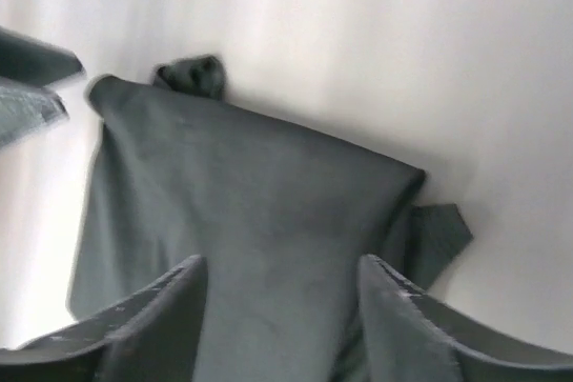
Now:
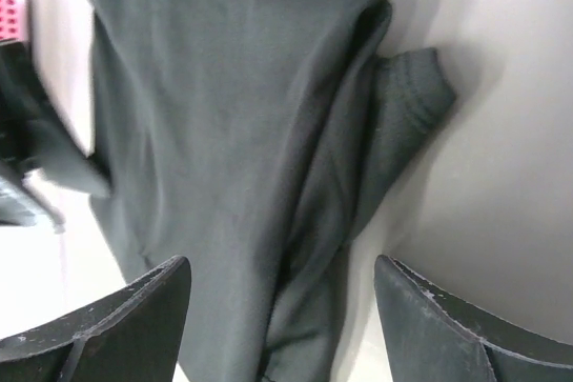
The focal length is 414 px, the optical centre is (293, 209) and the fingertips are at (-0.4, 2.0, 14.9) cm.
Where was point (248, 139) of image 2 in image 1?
[293, 260]
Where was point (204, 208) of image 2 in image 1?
[230, 316]
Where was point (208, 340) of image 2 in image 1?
out of view
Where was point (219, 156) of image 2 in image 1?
[255, 271]
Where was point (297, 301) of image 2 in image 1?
out of view
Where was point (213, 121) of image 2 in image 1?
[251, 241]
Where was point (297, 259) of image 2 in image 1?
[349, 363]
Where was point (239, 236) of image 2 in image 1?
[280, 342]
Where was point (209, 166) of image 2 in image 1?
[241, 279]
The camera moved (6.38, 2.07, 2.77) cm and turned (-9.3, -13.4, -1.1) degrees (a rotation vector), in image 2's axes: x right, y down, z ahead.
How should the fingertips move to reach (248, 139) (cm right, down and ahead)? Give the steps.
In image 1: (293, 260)
Lens distortion: small
Corrected for the turn = (293, 260) rotated by (9.3, 13.4, 1.1) degrees = (391, 194)
Disparity in x = 391 - 248 = 143 px
Pixels from centre = 391 - 293 = 98 px
Depth = (focal length * move right - pixels from centre * move ahead) / disparity = (414 * 6.38 - 98 * 2.77) / 143 = (2641.32 - 271.46) / 143 = 2369.86 / 143 = 16.6 cm
Right of the camera = (x - centre x) * depth / focal length = (248 - 293) * 16.6 / 414 = -1.8 cm
Down from the camera = (y - centre y) * depth / focal length = (139 - 209) * 16.6 / 414 = -2.8 cm
From the fingertips = (right, down, depth) - fingertips = (-1.8, -2.8, 16.6) - (-0.4, 2.0, 14.9) = (-1.4, -4.8, 1.7) cm
Would closing now pinch that exact spot? no
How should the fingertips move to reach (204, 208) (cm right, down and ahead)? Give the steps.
In image 1: (230, 316)
Lens distortion: small
Corrected for the turn = (230, 316) rotated by (9.3, 13.4, 1.1) degrees = (327, 245)
Disparity in x = 327 - 204 = 123 px
Pixels from centre = 327 - 293 = 34 px
Depth = (focal length * move right - pixels from centre * move ahead) / disparity = (414 * 6.38 - 34 * 2.77) / 123 = (2641.32 - 94.18) / 123 = 2547.14 / 123 = 20.7 cm
Right of the camera = (x - centre x) * depth / focal length = (204 - 293) * 20.7 / 414 = -4.5 cm
Down from the camera = (y - centre y) * depth / focal length = (208 - 209) * 20.7 / 414 = 0.0 cm
From the fingertips = (right, down, depth) - fingertips = (-4.5, 0.0, 20.7) - (-0.4, 2.0, 14.9) = (-4.1, -2.0, 5.8) cm
Would closing now pinch that exact spot? no
